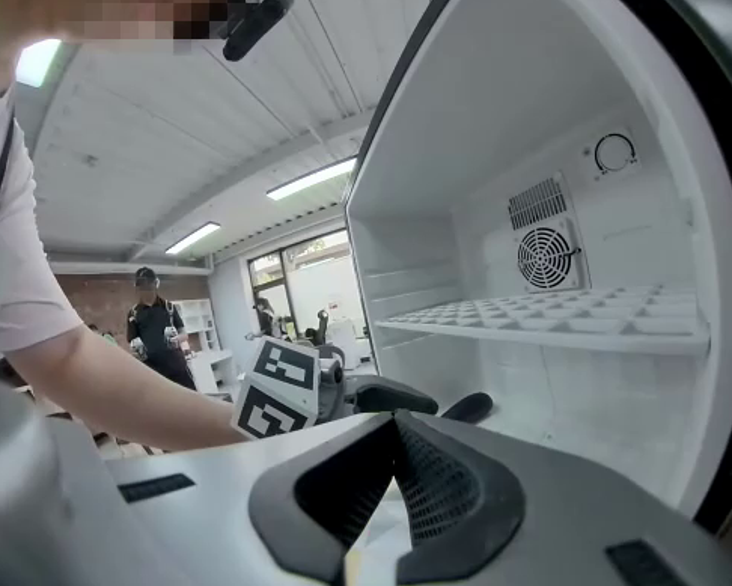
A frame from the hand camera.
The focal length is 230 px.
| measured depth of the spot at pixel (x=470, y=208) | 361 millimeters. |
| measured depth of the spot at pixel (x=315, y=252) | 3791 millimeters. |
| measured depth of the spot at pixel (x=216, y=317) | 4169 millimeters. |
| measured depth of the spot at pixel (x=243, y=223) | 3611 millimeters. |
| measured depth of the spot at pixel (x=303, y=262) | 3837 millimeters. |
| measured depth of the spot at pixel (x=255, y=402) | 163 millimeters. |
